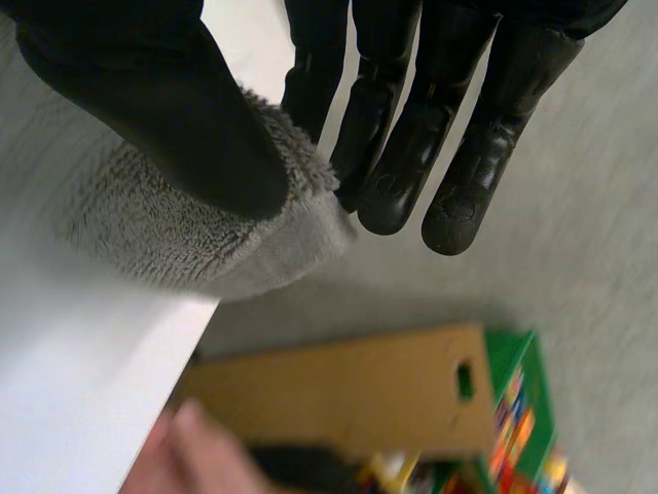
From where this photo was taken, how far away is point (218, 22)?
A. 447 mm
B. 94 mm
C. 205 mm
A
Estimate how far from the lens point (249, 26) is.
A. 512 mm
B. 281 mm
C. 154 mm
D. 932 mm
A
dist point (249, 26) to point (218, 22)?
A. 20 mm
B. 38 mm
C. 145 mm
D. 74 mm
D
